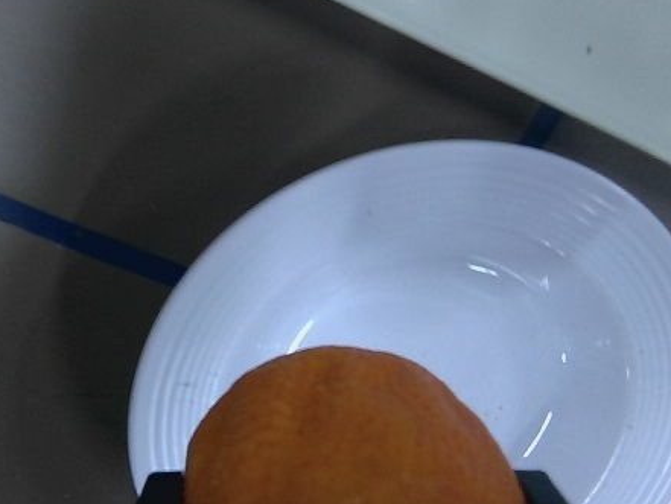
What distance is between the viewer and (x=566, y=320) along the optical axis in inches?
10.85

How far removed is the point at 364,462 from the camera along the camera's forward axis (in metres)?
0.13

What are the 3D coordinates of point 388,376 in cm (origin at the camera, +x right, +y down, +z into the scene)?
(1.1, 2.6, 14.8)

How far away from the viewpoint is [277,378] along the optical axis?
0.483 ft

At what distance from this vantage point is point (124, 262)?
0.24m

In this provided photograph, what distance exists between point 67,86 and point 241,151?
0.06m

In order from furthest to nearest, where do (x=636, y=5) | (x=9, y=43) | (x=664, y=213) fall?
(x=664, y=213), (x=636, y=5), (x=9, y=43)

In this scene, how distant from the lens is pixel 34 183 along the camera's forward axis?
0.23 meters

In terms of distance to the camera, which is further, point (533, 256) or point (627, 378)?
point (627, 378)

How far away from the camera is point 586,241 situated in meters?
0.26

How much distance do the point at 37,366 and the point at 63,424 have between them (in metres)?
0.03

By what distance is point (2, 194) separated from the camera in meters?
0.23

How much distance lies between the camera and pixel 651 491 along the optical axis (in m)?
0.30

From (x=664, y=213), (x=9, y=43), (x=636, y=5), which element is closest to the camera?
(x=9, y=43)

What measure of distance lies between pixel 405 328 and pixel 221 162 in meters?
0.09

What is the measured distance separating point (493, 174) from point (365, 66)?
0.183 ft

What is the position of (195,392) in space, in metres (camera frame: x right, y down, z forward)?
(-0.048, 0.048, 0.239)

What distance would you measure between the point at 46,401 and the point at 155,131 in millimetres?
105

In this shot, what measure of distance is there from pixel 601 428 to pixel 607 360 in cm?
3.1

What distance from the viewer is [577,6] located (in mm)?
243

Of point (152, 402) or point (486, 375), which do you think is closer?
point (152, 402)

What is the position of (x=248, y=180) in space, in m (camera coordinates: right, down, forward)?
(-0.030, -0.025, 0.241)

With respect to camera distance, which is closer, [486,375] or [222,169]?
[222,169]
